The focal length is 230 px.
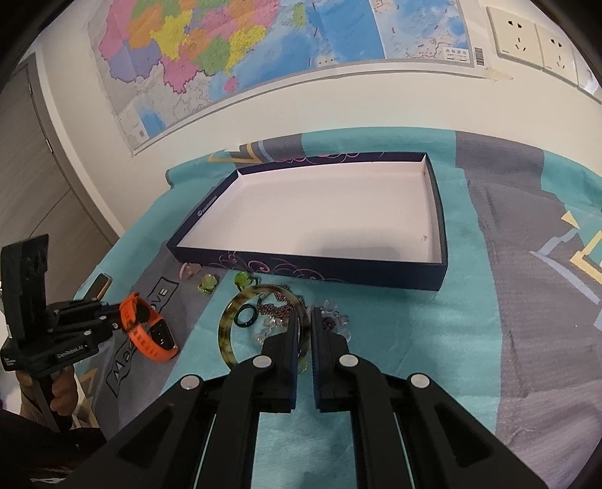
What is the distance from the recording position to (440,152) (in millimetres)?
275

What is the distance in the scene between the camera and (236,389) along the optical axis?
2.40 inches

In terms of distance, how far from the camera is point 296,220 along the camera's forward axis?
259 mm

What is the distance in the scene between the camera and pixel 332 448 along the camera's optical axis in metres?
0.103

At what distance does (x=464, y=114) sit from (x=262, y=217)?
0.338 m

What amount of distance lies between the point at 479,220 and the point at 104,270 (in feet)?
2.011

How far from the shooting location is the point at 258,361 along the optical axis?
7.7cm

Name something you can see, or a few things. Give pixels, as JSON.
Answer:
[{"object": "teal-grey tabletop", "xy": [508, 301]}, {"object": "wall map", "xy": [263, 38]}]

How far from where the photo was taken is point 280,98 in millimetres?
329

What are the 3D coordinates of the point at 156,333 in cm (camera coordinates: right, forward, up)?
(-13.7, 17.7, -6.9)

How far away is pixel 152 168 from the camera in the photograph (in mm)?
596

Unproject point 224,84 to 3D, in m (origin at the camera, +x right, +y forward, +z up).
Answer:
(-0.149, 0.328, 0.337)

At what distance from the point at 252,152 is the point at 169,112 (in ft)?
0.895

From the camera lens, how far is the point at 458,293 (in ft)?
0.480

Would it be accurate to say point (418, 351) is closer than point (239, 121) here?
Yes

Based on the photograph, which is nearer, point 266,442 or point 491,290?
point 266,442

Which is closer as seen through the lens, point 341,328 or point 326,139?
point 341,328

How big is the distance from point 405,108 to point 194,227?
0.356m
